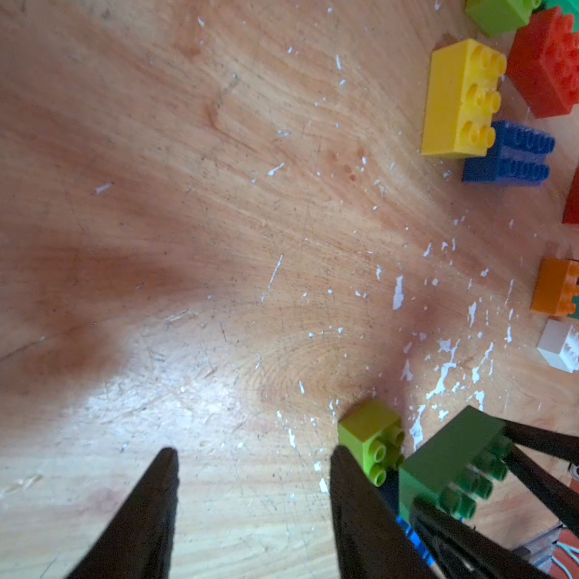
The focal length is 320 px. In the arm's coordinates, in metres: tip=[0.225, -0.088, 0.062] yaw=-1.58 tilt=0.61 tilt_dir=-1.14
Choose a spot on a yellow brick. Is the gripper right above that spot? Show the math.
Yellow brick: pixel (468, 67)
Going straight down, the gripper lands at: (190, 388)
Offset right in the picture ~ 0.139 m
Offset up in the picture ~ 0.131 m
Picture right, in the arm's axes = (cos(yaw), sin(yaw)) = (cos(-1.58), sin(-1.58)) = (-0.009, -1.000)
Picture up, in the arm's axes = (-sin(yaw), cos(yaw)) = (1.000, -0.009)
Move = offset right * picture right + offset up * picture up = 0.139 * (-0.009, -1.000) + 0.131 * (1.000, -0.009) = (0.130, -0.140) m
Goal = tip + move = (0.225, -0.088) + (0.130, -0.140) = (0.355, -0.228) m
Distance to move = sqrt(0.130**2 + (-0.140)**2) = 0.191 m
Lined up (within 0.02 m)? 0.191 >= 0.02, so no
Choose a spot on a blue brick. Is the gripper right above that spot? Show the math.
Blue brick: pixel (514, 161)
Going straight down, the gripper lands at: (190, 388)
Offset right in the picture ~ 0.194 m
Offset up in the picture ~ 0.093 m
Picture right, in the arm's axes = (cos(yaw), sin(yaw)) = (cos(-1.58), sin(-1.58)) = (-0.009, -1.000)
Picture up, in the arm's axes = (-sin(yaw), cos(yaw)) = (1.000, -0.009)
Move = offset right * picture right + offset up * picture up = 0.194 * (-0.009, -1.000) + 0.093 * (1.000, -0.009) = (0.091, -0.195) m
Goal = tip + move = (0.225, -0.088) + (0.091, -0.195) = (0.316, -0.283) m
Distance to move = sqrt(0.091**2 + (-0.195)**2) = 0.215 m
Lined up (within 0.02 m)? 0.215 >= 0.02, so no
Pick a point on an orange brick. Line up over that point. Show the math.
Orange brick: pixel (558, 274)
Going straight down, the gripper lands at: (190, 388)
Offset right in the picture ~ 0.340 m
Offset up in the picture ~ 0.012 m
Picture right, in the arm's axes = (cos(yaw), sin(yaw)) = (cos(-1.58), sin(-1.58)) = (-0.009, -1.000)
Picture up, in the arm's axes = (-sin(yaw), cos(yaw)) = (1.000, -0.009)
Move = offset right * picture right + offset up * picture up = 0.340 * (-0.009, -1.000) + 0.012 * (1.000, -0.009) = (0.009, -0.340) m
Goal = tip + move = (0.225, -0.088) + (0.009, -0.340) = (0.234, -0.428) m
Distance to move = sqrt(0.009**2 + (-0.340)**2) = 0.340 m
Lined up already (within 0.02 m)? 0.340 >= 0.02, so no
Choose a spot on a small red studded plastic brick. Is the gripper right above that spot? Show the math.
Small red studded plastic brick: pixel (549, 67)
Going straight down, the gripper lands at: (190, 388)
Offset right in the picture ~ 0.229 m
Offset up in the picture ~ 0.147 m
Picture right, in the arm's axes = (cos(yaw), sin(yaw)) = (cos(-1.58), sin(-1.58)) = (-0.009, -1.000)
Picture up, in the arm's axes = (-sin(yaw), cos(yaw)) = (1.000, -0.009)
Move = offset right * picture right + offset up * picture up = 0.229 * (-0.009, -1.000) + 0.147 * (1.000, -0.009) = (0.145, -0.230) m
Goal = tip + move = (0.225, -0.088) + (0.145, -0.230) = (0.370, -0.318) m
Distance to move = sqrt(0.145**2 + (-0.230)**2) = 0.272 m
Lined up (within 0.02 m)? 0.272 >= 0.02, so no
